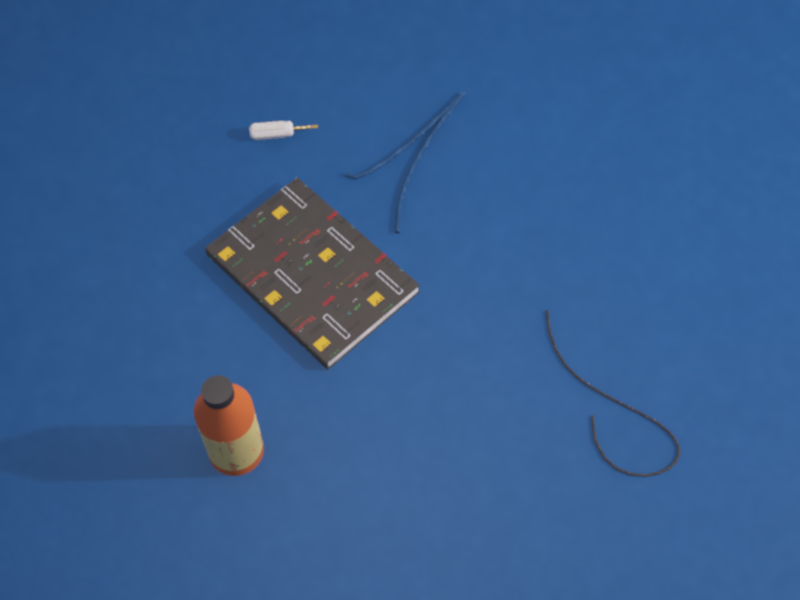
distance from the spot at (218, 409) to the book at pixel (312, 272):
0.26 m.
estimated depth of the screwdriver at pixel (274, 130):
1.46 m.
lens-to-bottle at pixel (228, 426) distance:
1.16 m.
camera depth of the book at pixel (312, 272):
1.36 m.
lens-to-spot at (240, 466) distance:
1.24 m.
